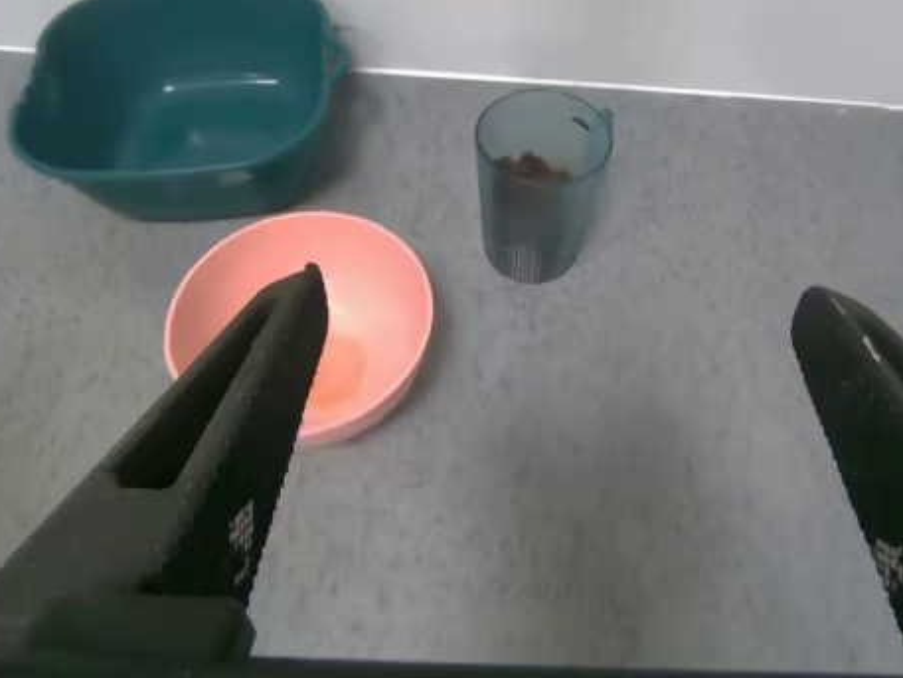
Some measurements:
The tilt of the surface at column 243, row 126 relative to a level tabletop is 7 deg.
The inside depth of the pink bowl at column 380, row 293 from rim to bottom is 0.064 m.
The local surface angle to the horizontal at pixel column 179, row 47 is 74 deg.
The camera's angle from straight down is 31 deg.
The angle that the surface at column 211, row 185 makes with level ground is 70 deg.
